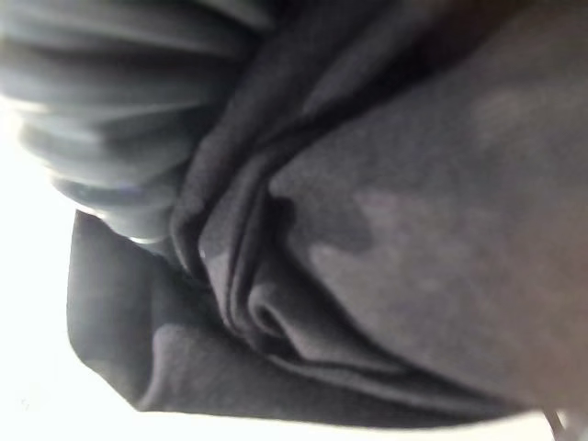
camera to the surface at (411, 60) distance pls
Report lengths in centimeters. 7.4 cm
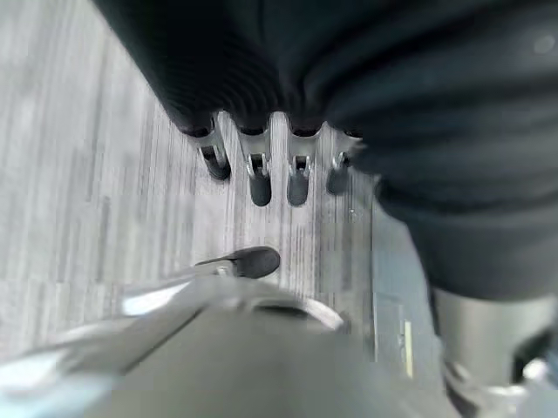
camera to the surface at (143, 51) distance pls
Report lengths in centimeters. 6.9 cm
